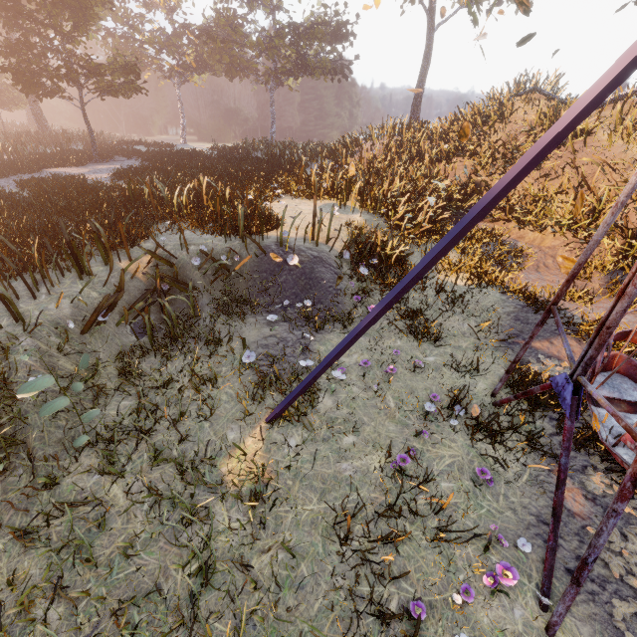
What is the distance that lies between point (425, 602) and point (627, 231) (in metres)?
11.1

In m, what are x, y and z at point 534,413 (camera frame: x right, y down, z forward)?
(3.59, 1.57, 5.28)

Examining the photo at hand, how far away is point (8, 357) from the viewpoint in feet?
14.8

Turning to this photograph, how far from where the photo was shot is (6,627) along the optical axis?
9.47 feet

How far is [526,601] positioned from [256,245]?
313 inches

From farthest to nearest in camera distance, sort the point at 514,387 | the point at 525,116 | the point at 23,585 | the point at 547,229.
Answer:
the point at 525,116 > the point at 547,229 > the point at 514,387 > the point at 23,585

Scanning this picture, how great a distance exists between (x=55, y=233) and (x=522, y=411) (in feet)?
37.3

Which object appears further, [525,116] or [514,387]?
[525,116]

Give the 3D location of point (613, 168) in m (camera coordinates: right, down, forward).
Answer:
(9.95, -5.05, 10.74)

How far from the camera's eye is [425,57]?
30.1 meters

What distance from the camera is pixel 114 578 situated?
3189 millimetres

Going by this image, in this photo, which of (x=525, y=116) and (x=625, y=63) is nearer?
(x=625, y=63)

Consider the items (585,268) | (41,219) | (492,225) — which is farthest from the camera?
(492,225)

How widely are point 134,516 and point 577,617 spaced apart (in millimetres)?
4718

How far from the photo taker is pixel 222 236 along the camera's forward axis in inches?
350

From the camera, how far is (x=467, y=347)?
6.57 metres

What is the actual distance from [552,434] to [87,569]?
636 cm

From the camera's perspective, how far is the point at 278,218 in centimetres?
973

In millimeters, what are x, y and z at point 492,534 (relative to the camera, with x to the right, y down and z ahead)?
(1941, 2419, 3559)

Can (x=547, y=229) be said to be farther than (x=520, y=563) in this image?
Yes

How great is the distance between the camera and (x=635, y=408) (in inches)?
197

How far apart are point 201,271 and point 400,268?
16.8 ft

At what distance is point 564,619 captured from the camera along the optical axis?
3.05 m
